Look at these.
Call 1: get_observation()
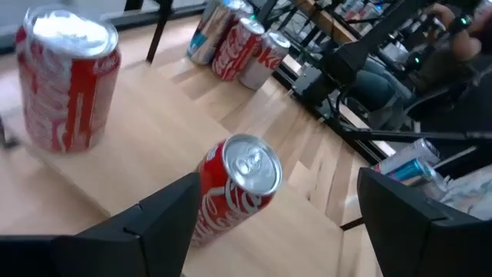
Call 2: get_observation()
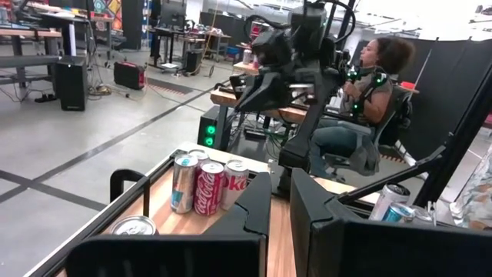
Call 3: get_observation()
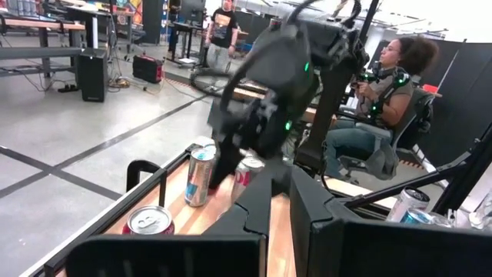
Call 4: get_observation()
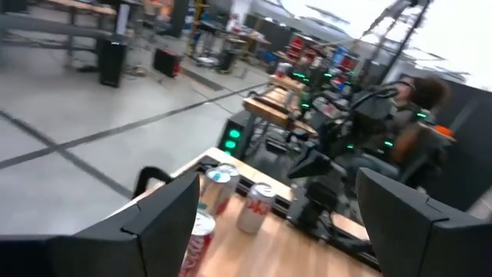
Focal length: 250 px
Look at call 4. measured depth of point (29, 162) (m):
1.702
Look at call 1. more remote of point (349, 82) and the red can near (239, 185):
point (349, 82)
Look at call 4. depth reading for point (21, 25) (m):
2.664
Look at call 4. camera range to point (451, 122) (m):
3.606
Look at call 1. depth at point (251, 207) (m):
0.187
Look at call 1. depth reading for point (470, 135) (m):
0.552
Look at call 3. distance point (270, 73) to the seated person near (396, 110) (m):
1.993
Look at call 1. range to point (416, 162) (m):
0.495
